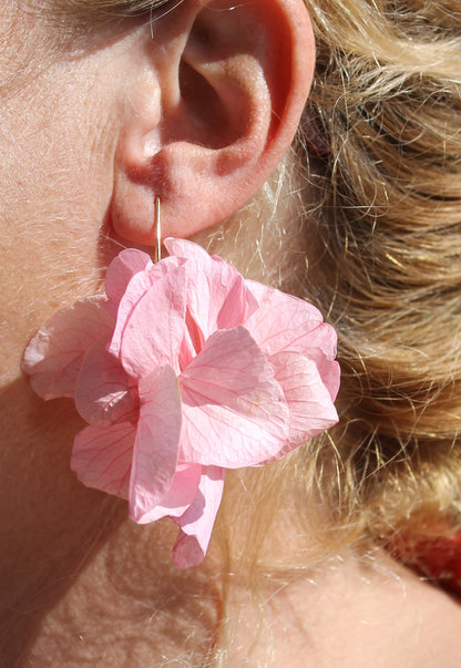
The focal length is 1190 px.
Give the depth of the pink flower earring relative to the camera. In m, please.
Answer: 0.224 m
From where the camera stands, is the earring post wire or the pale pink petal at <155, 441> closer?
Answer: the pale pink petal
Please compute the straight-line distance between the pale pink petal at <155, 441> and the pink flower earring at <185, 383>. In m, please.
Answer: 0.017 m
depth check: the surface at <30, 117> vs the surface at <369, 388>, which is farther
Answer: the surface at <369, 388>
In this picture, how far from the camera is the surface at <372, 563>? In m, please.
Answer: 0.305 m
